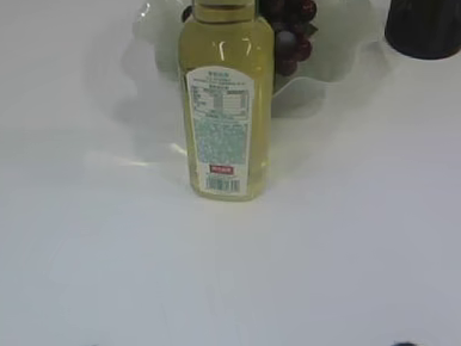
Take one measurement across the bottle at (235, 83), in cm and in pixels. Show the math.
True size: about 6.2 cm
Endpoints: (180, 83), (274, 83)
Apparent size = 274 - 180 = 94 px
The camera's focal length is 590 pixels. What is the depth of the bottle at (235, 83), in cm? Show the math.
Depth = focal length * true size / apparent size = 590 * 6.2 / 94 = 38.9 cm
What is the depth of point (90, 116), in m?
0.529
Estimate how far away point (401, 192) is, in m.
0.467
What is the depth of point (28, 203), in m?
0.466
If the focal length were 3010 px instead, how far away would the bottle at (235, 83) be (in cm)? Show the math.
Depth = focal length * true size / apparent size = 3010 * 6.2 / 94 = 198.5 cm
